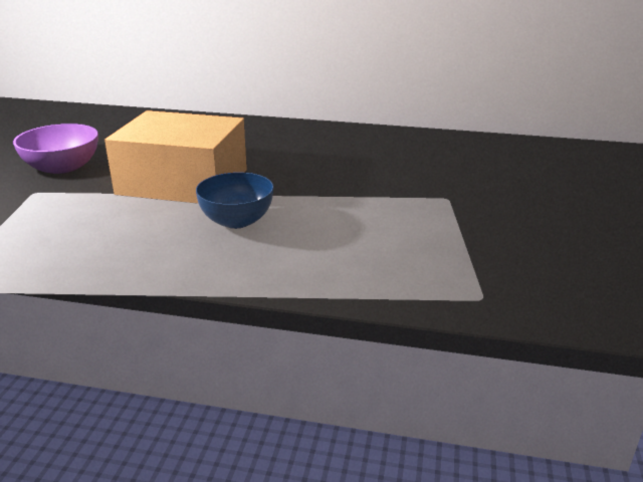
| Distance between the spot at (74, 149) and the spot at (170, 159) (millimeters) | 199 mm |
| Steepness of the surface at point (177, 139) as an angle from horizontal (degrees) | 0° |
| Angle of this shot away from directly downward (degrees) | 61° |
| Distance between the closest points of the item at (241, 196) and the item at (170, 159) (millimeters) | 10 mm |
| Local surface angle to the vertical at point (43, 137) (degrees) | 18° |
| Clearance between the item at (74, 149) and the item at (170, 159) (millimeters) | 76 mm |
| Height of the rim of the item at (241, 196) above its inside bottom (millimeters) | 49 mm |
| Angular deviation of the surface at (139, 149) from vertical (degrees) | 0° |
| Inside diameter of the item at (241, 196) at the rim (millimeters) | 107 mm |
